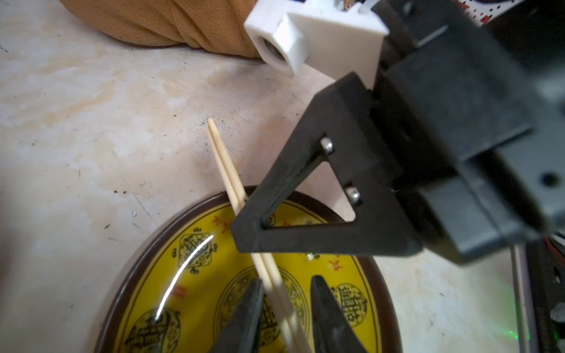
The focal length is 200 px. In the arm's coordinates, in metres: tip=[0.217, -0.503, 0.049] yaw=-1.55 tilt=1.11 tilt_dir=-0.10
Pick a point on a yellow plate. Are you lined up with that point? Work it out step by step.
Yellow plate: pixel (210, 284)
Going straight down, the gripper lands at: (284, 287)
Gap right in the image ~ -0.037 m
Gap up in the image ~ 0.004 m
Image right, in the arm's axes = (cos(yaw), sin(yaw)) = (cos(-1.55), sin(-1.55)) = (0.021, -1.000)
Image up, in the arm's axes = (-sin(yaw), cos(yaw)) = (1.000, 0.021)
Move = gap right * image right + gap up * image up = -0.037 * (0.021, -1.000) + 0.004 * (1.000, 0.021) = (0.003, 0.037) m
Target = tip + move = (0.217, -0.503) + (0.003, 0.037) = (0.220, -0.466) m
Distance to move = sqrt(0.003**2 + 0.037**2) = 0.037 m
Lined up (within 0.02 m)? 0.037 >= 0.02, so no
